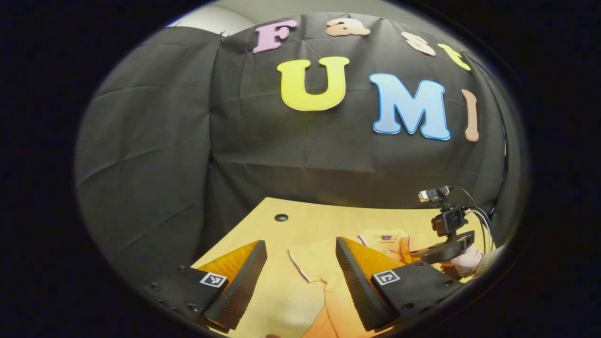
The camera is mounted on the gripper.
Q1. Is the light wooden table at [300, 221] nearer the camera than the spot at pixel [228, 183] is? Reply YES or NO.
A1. YES

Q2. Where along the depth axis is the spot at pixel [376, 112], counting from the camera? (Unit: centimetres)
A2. around 60.4 centimetres

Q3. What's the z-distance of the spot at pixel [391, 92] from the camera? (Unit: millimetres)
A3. around 546 millimetres

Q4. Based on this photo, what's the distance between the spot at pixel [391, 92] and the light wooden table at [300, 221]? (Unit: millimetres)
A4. around 792 millimetres

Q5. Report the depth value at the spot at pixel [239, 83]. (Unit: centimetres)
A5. around 77.7 centimetres

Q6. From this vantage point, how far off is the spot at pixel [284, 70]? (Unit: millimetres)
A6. around 693 millimetres

